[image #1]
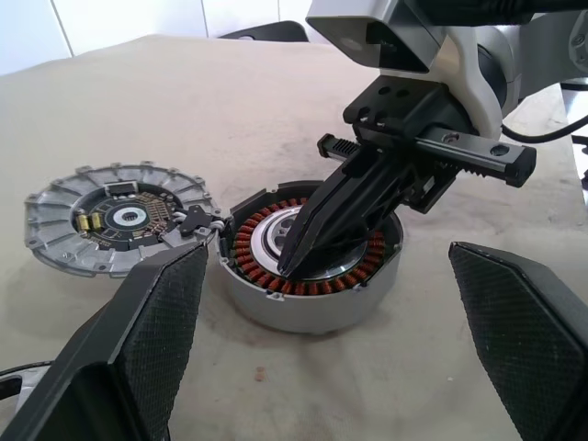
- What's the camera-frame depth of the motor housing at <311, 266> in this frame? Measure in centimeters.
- 16.3 cm
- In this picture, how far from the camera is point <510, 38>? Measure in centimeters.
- 16.3 cm
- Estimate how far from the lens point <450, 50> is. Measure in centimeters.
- 13.7 cm
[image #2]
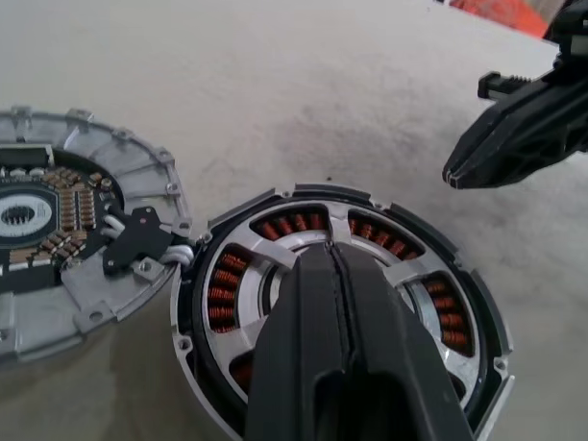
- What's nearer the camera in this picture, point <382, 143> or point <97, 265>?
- Point <97, 265>
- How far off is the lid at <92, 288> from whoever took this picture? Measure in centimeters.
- 9.7 cm
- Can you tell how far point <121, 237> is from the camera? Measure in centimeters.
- 10.9 cm
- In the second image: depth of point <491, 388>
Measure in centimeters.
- 10.5 cm
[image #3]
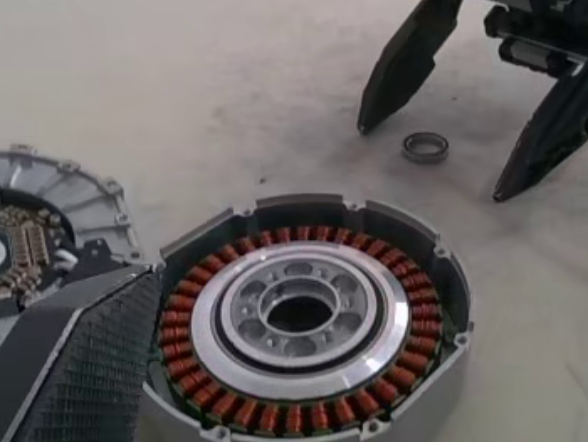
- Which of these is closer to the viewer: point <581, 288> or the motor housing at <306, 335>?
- The motor housing at <306, 335>
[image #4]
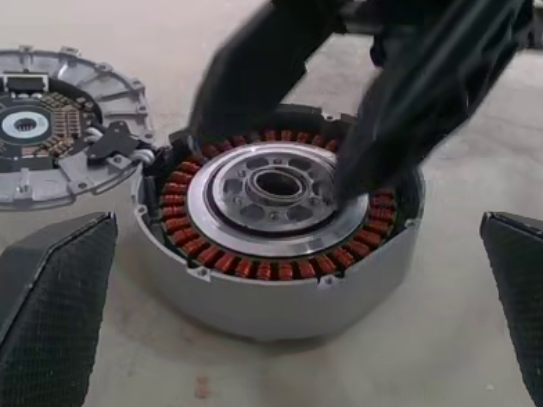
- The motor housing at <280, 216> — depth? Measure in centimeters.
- 17.1 cm
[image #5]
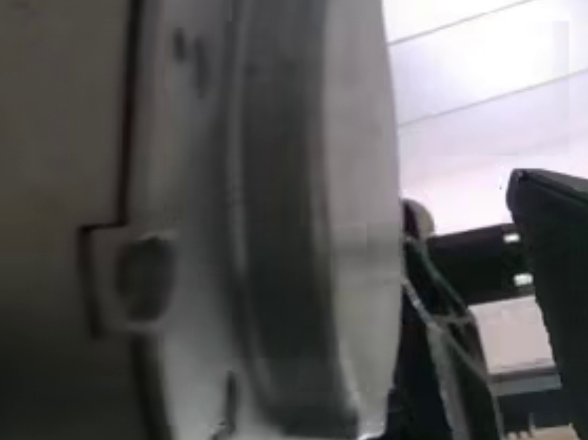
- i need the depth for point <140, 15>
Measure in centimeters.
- 6.4 cm
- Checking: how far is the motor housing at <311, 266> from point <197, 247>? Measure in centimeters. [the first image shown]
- 7.7 cm
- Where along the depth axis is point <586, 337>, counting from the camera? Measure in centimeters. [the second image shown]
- 15.7 cm
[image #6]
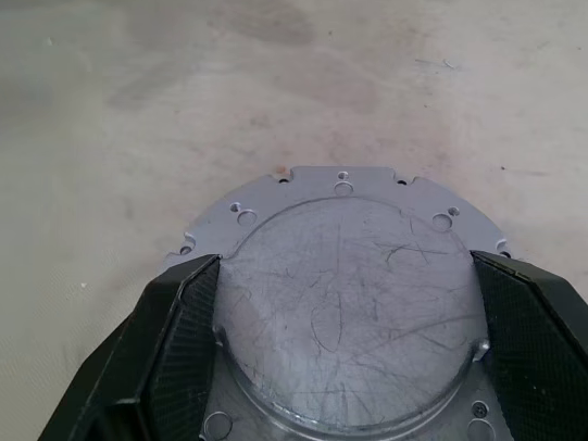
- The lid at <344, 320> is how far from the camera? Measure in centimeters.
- 9.1 cm
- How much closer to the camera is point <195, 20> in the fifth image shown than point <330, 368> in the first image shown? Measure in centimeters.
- 8.1 cm
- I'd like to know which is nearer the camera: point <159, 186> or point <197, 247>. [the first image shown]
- Point <197, 247>
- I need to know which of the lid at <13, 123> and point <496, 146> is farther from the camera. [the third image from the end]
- Point <496, 146>
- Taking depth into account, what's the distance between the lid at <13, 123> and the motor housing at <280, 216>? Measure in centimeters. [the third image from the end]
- 9.6 cm
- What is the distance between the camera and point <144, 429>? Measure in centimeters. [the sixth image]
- 5.9 cm
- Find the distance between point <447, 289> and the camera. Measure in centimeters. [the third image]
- 18.6 cm
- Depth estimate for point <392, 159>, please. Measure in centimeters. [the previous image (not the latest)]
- 11.4 cm
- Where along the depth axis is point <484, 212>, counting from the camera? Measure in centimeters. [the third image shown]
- 24.3 cm
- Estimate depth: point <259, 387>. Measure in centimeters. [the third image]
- 16.0 cm
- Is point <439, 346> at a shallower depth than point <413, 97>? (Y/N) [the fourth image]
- N
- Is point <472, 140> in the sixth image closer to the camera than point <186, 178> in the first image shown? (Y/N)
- Y
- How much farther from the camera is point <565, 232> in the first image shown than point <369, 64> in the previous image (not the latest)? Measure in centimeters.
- 12.0 cm
